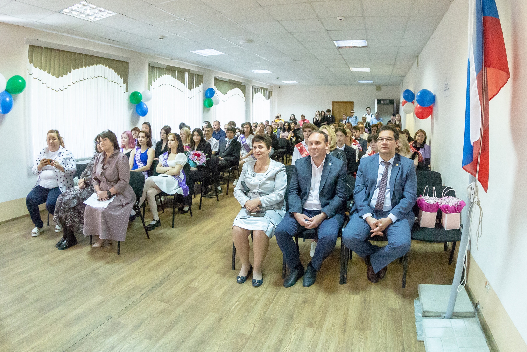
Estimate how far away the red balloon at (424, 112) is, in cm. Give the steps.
Edge pixels: (414, 111), (432, 111)
True span: about 31.6 cm
Span in the image = 432 - 414 = 18 px
Focal length: about 340 px
Distance = focal length * true span / span in the image = 340 * 31.6 / 18 = 596.9 cm
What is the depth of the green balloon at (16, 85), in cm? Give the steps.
Edge pixels: (6, 84), (25, 84)
True span: about 28.2 cm
Span in the image = 25 - 6 = 19 px
Distance = focal length * true span / span in the image = 340 * 28.2 / 19 = 504.6 cm
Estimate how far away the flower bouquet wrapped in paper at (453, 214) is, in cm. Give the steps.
Edge pixels: (451, 196), (451, 229)
True span: about 28.9 cm
Span in the image = 229 - 196 = 33 px
Distance = focal length * true span / span in the image = 340 * 28.9 / 33 = 297.8 cm
